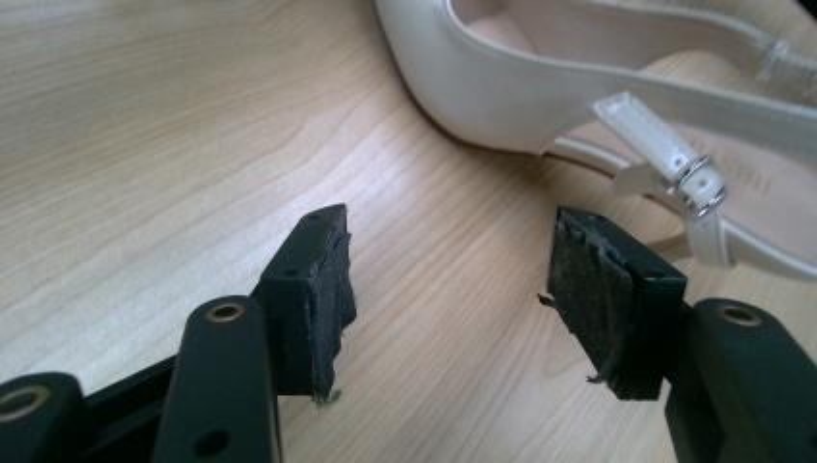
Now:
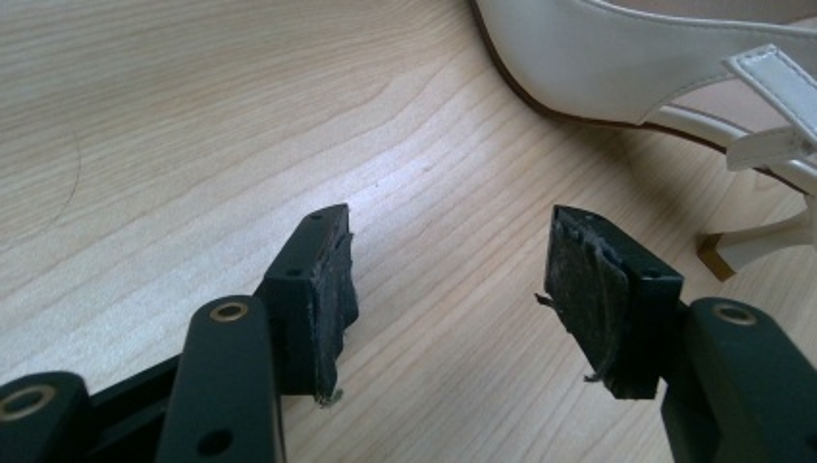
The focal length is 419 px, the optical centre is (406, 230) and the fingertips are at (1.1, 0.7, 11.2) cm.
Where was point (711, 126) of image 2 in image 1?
[600, 157]
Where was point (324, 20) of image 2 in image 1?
[236, 67]
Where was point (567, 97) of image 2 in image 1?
[476, 129]
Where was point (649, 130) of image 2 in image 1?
[551, 159]
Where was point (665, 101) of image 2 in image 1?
[558, 134]
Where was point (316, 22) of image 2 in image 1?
[228, 70]
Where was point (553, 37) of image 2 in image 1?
[456, 75]
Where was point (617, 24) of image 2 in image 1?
[507, 64]
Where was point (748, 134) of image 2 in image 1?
[629, 164]
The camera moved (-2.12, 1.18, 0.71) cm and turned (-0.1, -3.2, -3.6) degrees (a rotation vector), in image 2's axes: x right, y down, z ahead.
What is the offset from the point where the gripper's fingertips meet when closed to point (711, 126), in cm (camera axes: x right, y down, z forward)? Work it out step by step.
Match in image 1: (600, 157)
Lens distortion: small
With the camera's turn undone = (600, 157) rotated by (0.1, 3.2, 3.6) degrees = (634, 168)
Shift in x = 634 - 711 = -77 px
Pixels from centre = 634 - 406 = 228 px
Depth = (focal length * move right - pixels from centre * move ahead) / shift = (419 * (-2.12) - 228 * 0.71) / (-77) = (-888.28 - 161.88) / (-77) = -1050.16 / (-77) = 13.6 cm
Right of the camera = (x - centre x) * depth / focal length = (711 - 406) * 13.6 / 419 = 9.9 cm
Down from the camera = (y - centre y) * depth / focal length = (126 - 230) * 13.6 / 419 = -3.4 cm
From the fingertips = (right, down, depth) - fingertips = (9.9, -3.4, 13.6) - (1.1, 0.7, 11.2) = (8.8, -4.1, 2.4) cm
If I closed now, would that point be between the fingertips? no
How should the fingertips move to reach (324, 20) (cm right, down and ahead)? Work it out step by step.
Match in image 1: (236, 67)
Lens distortion: small
With the camera's turn undone = (236, 67) rotated by (0.1, 3.2, 3.6) degrees = (273, 60)
Shift in x = 273 - 324 = -51 px
Pixels from centre = 273 - 406 = -133 px
Depth = (focal length * move right - pixels from centre * move ahead) / shift = (419 * (-2.12) - (-133) * 0.71) / (-51) = (-888.28 - (-94.43)) / (-51) = -793.85 / (-51) = 15.6 cm
Right of the camera = (x - centre x) * depth / focal length = (324 - 406) * 15.6 / 419 = -3.1 cm
Down from the camera = (y - centre y) * depth / focal length = (20 - 230) * 15.6 / 419 = -7.8 cm
From the fingertips = (right, down, depth) - fingertips = (-3.1, -7.8, 15.6) - (1.1, 0.7, 11.2) = (-4.2, -8.5, 4.4) cm
If I closed now, would that point be between the fingertips? no
